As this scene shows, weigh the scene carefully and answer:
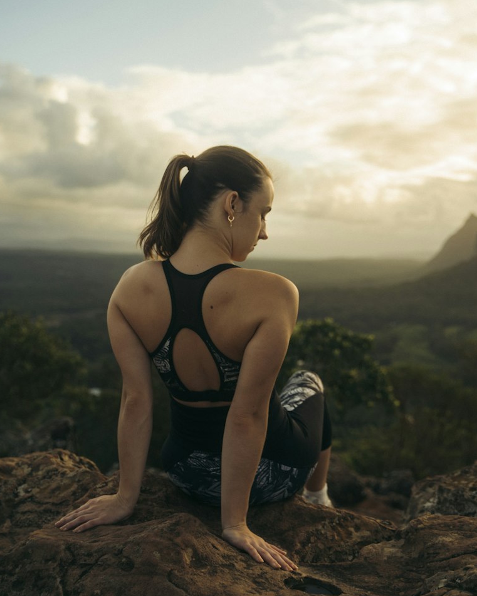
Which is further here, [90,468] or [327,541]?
[90,468]

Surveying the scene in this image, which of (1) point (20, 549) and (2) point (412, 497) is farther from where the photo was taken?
(2) point (412, 497)

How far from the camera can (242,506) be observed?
314 cm

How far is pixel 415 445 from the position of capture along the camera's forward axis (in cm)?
2568

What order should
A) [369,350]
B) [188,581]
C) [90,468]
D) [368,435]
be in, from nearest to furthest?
[188,581], [90,468], [369,350], [368,435]

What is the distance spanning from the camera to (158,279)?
3.19 meters

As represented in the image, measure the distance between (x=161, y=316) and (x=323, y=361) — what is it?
39.9 feet

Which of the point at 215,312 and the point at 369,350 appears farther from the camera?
the point at 369,350

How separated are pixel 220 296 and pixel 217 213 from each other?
515mm

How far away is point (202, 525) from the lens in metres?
2.99

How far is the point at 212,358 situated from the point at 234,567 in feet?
3.64

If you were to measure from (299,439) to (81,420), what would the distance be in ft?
94.0

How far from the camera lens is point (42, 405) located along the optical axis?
2544 cm

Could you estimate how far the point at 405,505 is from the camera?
13.6 metres

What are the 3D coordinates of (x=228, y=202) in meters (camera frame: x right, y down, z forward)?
(-0.06, -0.57, 3.10)

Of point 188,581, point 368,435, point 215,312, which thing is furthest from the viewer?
point 368,435

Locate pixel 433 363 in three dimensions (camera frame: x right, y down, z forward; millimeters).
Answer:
(25488, 8570, 68139)

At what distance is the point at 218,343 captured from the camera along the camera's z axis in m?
3.09

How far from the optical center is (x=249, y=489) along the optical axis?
3.13 metres

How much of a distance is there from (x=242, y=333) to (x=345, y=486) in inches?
423

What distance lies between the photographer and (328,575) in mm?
3108

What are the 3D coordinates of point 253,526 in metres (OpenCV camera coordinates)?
(0.10, 1.53, 3.59)

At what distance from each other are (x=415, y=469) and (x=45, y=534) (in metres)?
23.8
